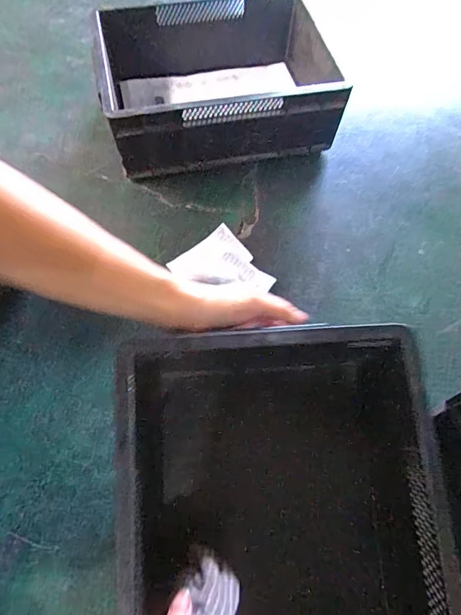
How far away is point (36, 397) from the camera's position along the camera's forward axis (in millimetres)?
478

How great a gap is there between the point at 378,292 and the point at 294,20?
1.472 feet

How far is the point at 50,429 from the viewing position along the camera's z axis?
0.461 m

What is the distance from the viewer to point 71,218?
0.952 feet

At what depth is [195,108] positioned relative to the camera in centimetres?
53.2

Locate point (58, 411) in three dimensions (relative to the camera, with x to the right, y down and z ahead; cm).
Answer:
(-20.5, 12.4, 47.1)

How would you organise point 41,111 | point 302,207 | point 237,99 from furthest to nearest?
point 41,111
point 302,207
point 237,99

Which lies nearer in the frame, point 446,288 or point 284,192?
point 446,288

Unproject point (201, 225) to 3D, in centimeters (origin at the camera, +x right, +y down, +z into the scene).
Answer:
(-4.3, -12.3, 59.9)

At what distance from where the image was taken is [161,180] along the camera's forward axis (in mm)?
605

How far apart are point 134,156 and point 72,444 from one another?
389 mm

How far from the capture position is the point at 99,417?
0.463 metres

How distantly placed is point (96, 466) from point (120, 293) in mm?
240

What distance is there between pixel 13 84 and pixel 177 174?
0.379 m

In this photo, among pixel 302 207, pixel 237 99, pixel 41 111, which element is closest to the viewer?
pixel 237 99

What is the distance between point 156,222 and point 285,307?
335mm

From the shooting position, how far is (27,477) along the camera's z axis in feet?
1.418

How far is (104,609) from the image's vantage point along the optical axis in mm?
376

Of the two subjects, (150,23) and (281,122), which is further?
(150,23)

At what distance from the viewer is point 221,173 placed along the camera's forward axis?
2.028ft

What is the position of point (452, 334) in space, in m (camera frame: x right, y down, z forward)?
(0.290, 0.035, 0.518)

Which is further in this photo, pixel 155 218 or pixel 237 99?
pixel 155 218

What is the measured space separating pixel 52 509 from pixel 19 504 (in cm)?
3.6
